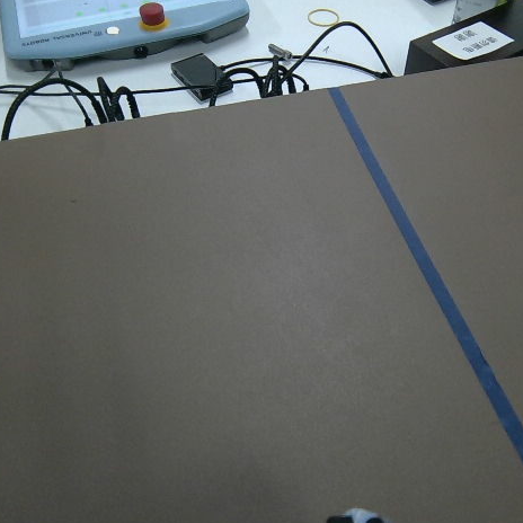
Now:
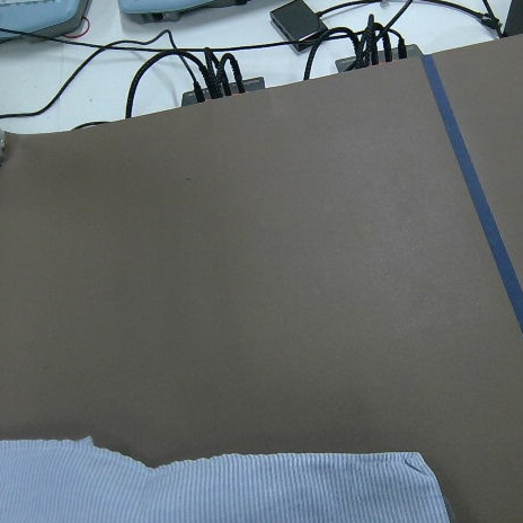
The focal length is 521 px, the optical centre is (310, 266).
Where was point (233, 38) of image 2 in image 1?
[131, 85]
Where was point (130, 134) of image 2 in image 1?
[6, 156]
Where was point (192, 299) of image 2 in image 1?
[72, 332]
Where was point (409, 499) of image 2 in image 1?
out of view
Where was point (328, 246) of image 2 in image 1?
[240, 266]
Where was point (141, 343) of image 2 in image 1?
[0, 389]
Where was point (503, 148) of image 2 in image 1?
[417, 168]
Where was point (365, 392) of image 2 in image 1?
[291, 427]
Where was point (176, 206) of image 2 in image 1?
[56, 230]
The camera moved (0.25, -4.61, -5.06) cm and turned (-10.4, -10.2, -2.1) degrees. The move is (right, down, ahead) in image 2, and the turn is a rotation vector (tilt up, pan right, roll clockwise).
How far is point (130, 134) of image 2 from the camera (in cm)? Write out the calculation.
Same point in image 1: (6, 156)
Lens distortion: small
With the camera's turn undone = (6, 156) rotated by (10.4, 10.2, 2.1) degrees = (113, 56)
Parallax in y = 56 - 134 = -78 px
Pixels from centre = 56 - 266 = -210 px
Depth = (focal length * move down - pixels from centre * move ahead) / parallax = (521 * (-4.61) - (-210) * (-5.06)) / (-78) = (-2401.81 - 1062.6) / (-78) = -3464.41 / (-78) = 44.4 cm
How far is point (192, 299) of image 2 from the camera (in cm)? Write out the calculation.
Same point in image 1: (72, 332)
Lens distortion: small
With the camera's turn undone = (72, 332) rotated by (10.4, 10.2, 2.1) degrees = (177, 229)
Parallax in y = 229 - 299 = -70 px
Pixels from centre = 229 - 266 = -37 px
Depth = (focal length * move down - pixels from centre * move ahead) / parallax = (521 * (-4.61) - (-37) * (-5.06)) / (-70) = (-2401.81 - 187.22) / (-70) = -2589.03 / (-70) = 37.0 cm
